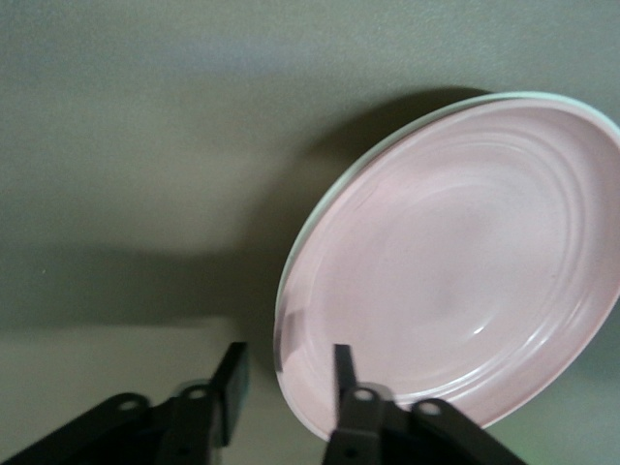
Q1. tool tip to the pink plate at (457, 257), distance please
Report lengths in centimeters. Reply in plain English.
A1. From the fingertips, the distance to the pink plate at (457, 257) comes to 10.0cm.

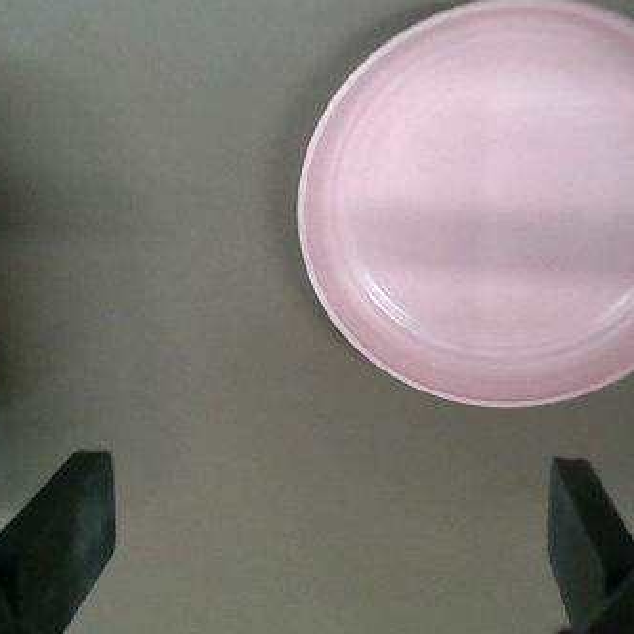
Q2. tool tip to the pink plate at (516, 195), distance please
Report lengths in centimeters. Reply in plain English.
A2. From the fingertips, the distance to the pink plate at (516, 195) comes to 22.3cm.

